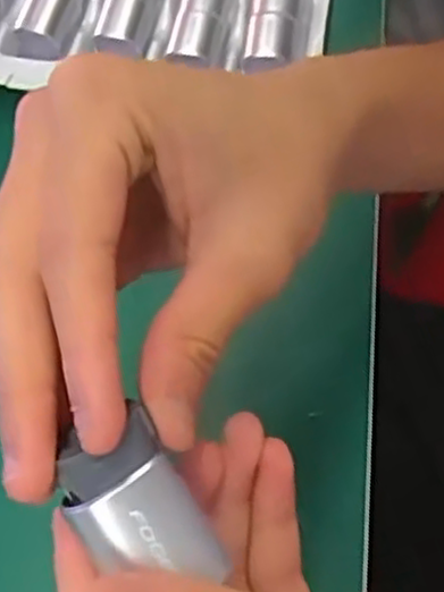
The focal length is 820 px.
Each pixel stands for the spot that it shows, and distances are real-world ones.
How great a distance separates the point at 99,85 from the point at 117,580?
0.118 meters

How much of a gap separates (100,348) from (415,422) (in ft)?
1.212

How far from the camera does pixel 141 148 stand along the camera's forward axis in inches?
8.01

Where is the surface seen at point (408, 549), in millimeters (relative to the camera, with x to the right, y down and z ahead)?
(114, 156, 501)

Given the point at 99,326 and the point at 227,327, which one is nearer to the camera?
the point at 99,326

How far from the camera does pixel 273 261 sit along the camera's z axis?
8.59 inches

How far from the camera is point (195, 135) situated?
8.30 inches

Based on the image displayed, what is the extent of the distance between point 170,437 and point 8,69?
30.7 centimetres

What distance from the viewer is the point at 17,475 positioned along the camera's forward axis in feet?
0.626

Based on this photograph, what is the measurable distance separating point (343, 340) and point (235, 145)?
186 mm

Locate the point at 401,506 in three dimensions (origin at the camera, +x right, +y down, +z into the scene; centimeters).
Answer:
(11.1, 13.1, 51.0)

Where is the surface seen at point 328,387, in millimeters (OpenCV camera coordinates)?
(50, 43, 383)

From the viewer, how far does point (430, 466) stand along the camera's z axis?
51.3cm

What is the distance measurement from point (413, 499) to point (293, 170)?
0.345 metres

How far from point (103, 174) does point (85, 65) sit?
0.029 meters

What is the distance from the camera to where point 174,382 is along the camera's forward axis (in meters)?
0.209

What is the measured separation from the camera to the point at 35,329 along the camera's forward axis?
0.196 m

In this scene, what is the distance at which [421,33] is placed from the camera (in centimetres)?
68.1

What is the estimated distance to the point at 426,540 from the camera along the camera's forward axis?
1.644ft
